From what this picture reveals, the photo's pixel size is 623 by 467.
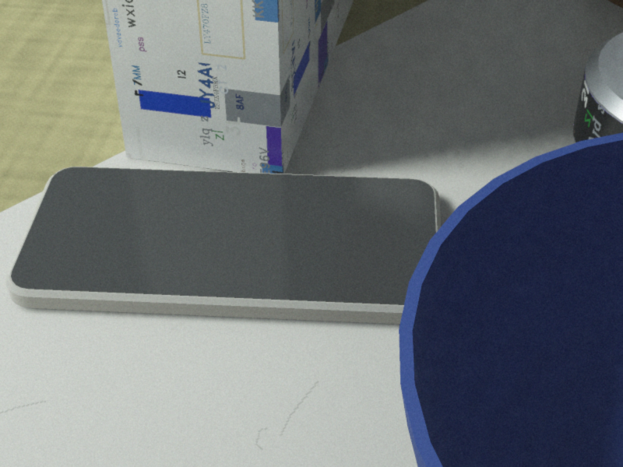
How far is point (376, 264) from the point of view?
1.057 ft

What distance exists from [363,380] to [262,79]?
11.3 cm

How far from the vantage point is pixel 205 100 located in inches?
13.94

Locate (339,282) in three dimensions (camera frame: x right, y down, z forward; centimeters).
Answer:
(0.9, 1.6, 31.6)

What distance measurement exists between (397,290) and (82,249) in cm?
10.5

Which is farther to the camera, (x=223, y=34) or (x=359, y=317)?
(x=223, y=34)

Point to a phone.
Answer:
(224, 244)

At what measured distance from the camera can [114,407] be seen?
288 mm

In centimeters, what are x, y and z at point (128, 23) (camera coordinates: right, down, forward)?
(-6.3, -7.2, 34.0)

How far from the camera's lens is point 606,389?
11.11 inches

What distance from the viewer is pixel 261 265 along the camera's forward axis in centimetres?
32.2

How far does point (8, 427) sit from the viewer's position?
0.928ft

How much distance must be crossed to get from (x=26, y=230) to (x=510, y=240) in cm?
16.5

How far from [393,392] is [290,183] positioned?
9.6 cm

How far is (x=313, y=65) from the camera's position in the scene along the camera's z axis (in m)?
0.398

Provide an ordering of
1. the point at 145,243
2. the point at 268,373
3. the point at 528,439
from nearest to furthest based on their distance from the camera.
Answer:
the point at 528,439 < the point at 268,373 < the point at 145,243

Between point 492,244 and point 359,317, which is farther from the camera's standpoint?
point 359,317

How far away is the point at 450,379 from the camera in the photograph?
0.248m
